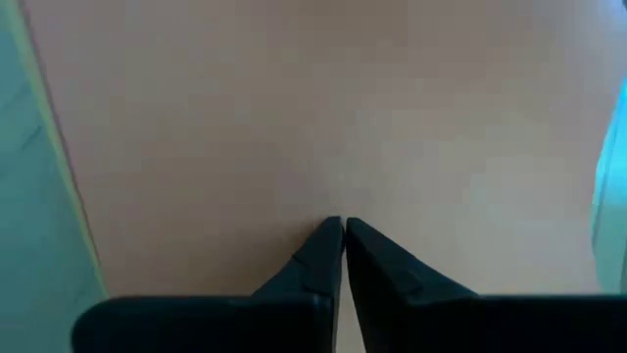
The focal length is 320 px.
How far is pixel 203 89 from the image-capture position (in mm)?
96

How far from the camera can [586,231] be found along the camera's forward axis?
14.0 cm

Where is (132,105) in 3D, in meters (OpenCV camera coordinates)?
(-0.054, -0.022, 0.092)

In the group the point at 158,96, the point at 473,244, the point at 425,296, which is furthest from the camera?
the point at 473,244

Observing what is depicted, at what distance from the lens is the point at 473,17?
0.367 feet

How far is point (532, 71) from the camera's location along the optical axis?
0.122 m

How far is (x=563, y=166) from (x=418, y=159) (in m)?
0.071

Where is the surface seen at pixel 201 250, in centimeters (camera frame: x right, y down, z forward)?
(-3.6, 2.2, 10.0)

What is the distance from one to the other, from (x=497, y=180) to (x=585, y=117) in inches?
2.06

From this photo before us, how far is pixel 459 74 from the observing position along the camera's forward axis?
11.3cm

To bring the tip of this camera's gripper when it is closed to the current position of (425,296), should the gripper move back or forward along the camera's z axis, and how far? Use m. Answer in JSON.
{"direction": "back", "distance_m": 0.052}

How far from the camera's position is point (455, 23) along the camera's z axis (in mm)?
110

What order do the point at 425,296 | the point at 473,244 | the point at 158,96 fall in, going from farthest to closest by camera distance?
1. the point at 473,244
2. the point at 158,96
3. the point at 425,296

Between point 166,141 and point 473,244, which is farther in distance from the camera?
point 473,244

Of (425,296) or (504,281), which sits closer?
(425,296)

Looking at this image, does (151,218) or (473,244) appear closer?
(151,218)

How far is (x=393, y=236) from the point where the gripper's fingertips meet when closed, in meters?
0.019

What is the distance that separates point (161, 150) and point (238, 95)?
0.029 meters

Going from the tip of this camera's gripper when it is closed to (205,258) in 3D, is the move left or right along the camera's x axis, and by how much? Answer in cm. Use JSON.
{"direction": "left", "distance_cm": 4.6}

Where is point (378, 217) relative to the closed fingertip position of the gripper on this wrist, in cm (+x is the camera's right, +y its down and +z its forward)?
(1.2, -0.6, 0.4)

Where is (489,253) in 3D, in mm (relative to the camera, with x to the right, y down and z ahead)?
(69, 29, 126)

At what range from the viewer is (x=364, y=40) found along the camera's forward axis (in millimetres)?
103

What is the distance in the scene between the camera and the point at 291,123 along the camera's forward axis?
0.103 m

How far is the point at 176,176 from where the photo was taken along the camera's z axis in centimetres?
9.7

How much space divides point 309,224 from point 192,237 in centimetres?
3.8

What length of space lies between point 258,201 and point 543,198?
0.116 meters

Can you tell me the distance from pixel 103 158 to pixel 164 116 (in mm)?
21
